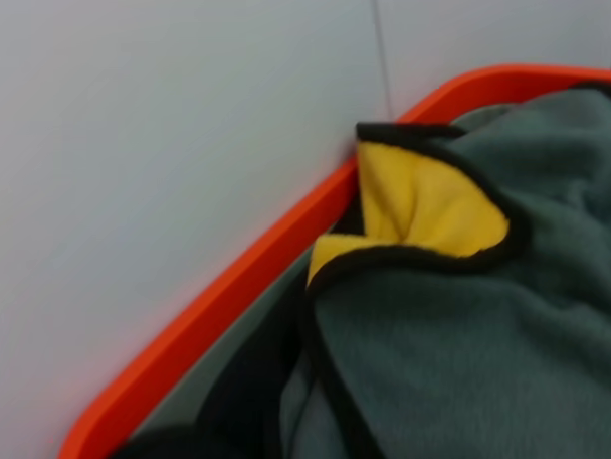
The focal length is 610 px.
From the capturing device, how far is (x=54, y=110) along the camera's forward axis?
206mm

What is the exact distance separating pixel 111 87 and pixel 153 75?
0.018 meters

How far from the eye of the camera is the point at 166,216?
0.826 ft

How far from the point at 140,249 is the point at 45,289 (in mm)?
39

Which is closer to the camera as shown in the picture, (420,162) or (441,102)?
(420,162)

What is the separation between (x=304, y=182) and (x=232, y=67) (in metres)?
0.076

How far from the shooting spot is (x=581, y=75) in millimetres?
347

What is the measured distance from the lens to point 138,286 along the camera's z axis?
249 millimetres

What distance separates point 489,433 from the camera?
22.0cm

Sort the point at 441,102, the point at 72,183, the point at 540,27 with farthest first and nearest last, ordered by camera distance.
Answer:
1. the point at 540,27
2. the point at 441,102
3. the point at 72,183

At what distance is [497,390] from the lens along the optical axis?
9.21 inches

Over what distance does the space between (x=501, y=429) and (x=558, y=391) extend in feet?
0.102

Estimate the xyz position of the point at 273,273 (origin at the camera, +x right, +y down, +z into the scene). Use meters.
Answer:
(-0.015, 0.021, 0.296)

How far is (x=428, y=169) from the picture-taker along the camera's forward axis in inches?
11.27

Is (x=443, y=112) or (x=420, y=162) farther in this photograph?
(x=443, y=112)

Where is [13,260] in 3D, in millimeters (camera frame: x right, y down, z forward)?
(-99, 10, 209)

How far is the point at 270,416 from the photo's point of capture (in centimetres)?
25.0
